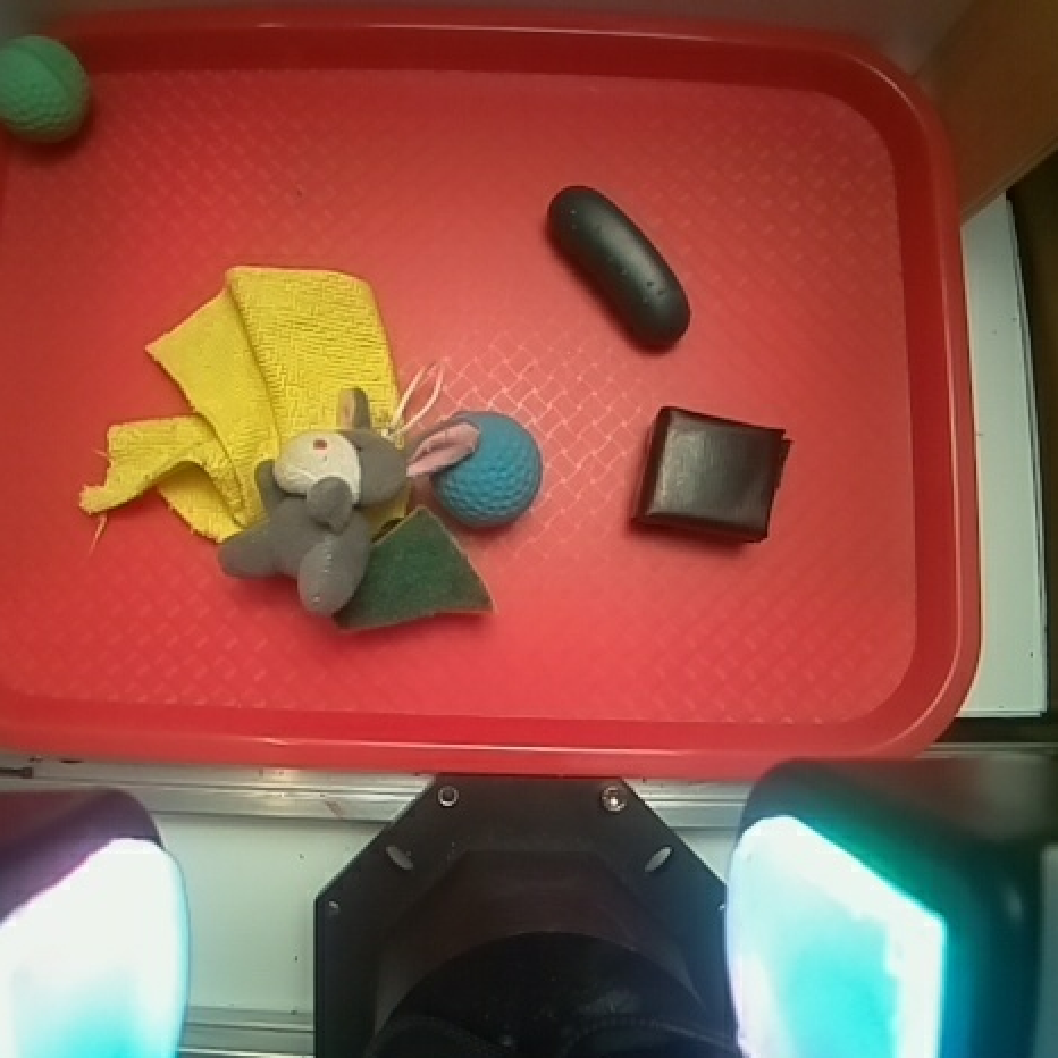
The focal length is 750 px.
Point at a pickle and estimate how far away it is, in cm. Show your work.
Position in the image: (618, 266)
Edge pixels: (559, 194), (680, 336)
Size in the image = √((680 - 559)² + (336 - 194)²) = 187 px
True size ≈ 7.2 cm
Depth = focal length · true size / size in the image = 750 · 7.2 / 187 = 28.9 cm
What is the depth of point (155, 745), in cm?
27.0
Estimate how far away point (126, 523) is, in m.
0.29
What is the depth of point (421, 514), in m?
0.27
